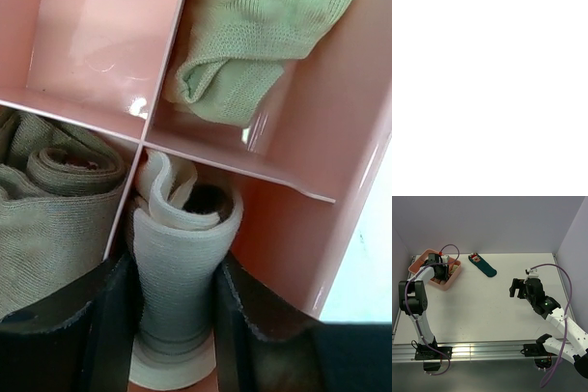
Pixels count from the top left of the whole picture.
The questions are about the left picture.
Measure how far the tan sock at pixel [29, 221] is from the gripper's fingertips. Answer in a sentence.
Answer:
The Euclidean distance from the gripper fingertips to the tan sock at pixel [29, 221] is 2.2 inches.
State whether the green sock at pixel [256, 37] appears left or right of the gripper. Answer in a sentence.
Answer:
In this image, the green sock at pixel [256, 37] sits on the gripper's right.
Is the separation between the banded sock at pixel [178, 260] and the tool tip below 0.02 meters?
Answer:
Nope.
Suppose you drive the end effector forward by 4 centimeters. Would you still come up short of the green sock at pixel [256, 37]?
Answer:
Yep.
